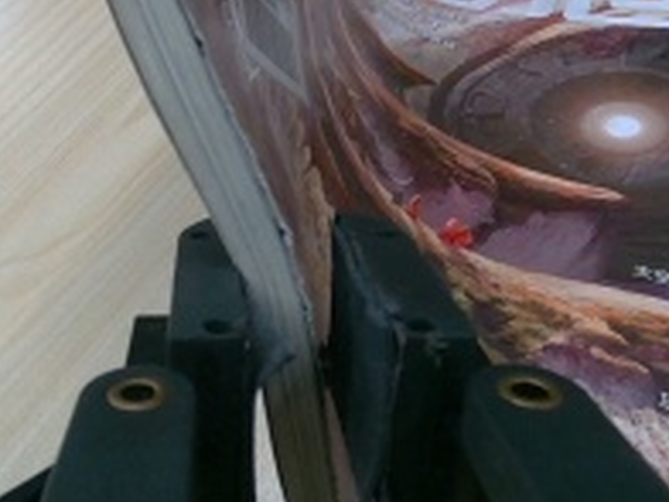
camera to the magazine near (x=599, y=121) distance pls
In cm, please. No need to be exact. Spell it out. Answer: twenty-two centimetres
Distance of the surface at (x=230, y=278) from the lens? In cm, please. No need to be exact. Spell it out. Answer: nine centimetres
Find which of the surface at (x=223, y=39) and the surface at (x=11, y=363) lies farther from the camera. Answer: the surface at (x=11, y=363)
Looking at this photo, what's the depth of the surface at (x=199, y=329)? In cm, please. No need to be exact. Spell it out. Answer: eight centimetres
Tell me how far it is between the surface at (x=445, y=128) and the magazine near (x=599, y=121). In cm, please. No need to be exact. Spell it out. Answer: four centimetres
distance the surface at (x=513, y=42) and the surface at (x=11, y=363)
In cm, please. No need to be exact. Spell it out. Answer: eighteen centimetres
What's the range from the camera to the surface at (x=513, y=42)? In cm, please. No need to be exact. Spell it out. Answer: twenty-five centimetres
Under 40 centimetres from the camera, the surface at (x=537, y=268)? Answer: yes
